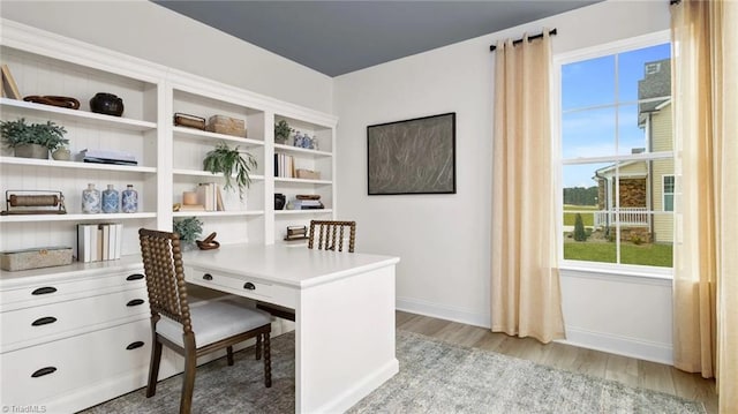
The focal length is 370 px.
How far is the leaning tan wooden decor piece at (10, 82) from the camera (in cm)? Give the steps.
Edges: (0, 65), (14, 99)
Actual size ≈ 20.2 cm
Size in pixels = √((14 − 0)² + (99 − 65)²) = 37 px
Depth = focal length × actual size ÷ size in pixels = 370 × 20.2 ÷ 37 = 202.0 cm
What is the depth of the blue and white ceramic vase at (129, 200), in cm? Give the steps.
Edges: (130, 184), (130, 213)
Actual size ≈ 19.6 cm
Size in pixels = 213 − 184 = 29 px
Depth = focal length × actual size ÷ size in pixels = 370 × 19.6 ÷ 29 = 250.1 cm
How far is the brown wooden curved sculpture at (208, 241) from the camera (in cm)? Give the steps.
Edges: (195, 241), (217, 235)
Actual size ≈ 17.3 cm
Size in pixels = √((217 − 195)² + (241 − 235)²) = 23 px
Depth = focal length × actual size ÷ size in pixels = 370 × 17.3 ÷ 23 = 278.3 cm
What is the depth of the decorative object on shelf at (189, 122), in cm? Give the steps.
Edges: (173, 118), (206, 123)
Actual size ≈ 26.2 cm
Size in pixels = √((206 − 173)² + (123 − 118)²) = 33 px
Depth = focal length × actual size ÷ size in pixels = 370 × 26.2 ÷ 33 = 293.8 cm
